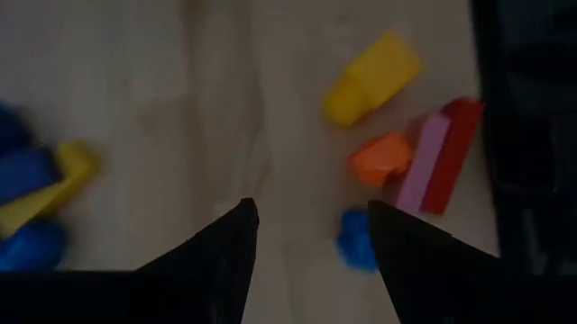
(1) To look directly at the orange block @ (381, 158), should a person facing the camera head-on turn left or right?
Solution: left
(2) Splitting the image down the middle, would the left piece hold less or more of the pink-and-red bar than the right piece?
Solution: less
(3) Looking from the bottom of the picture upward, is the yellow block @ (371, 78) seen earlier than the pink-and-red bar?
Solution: no
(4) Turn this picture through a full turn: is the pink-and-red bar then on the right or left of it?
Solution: right
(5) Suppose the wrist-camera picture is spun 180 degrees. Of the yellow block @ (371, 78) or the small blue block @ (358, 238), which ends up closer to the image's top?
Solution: the small blue block
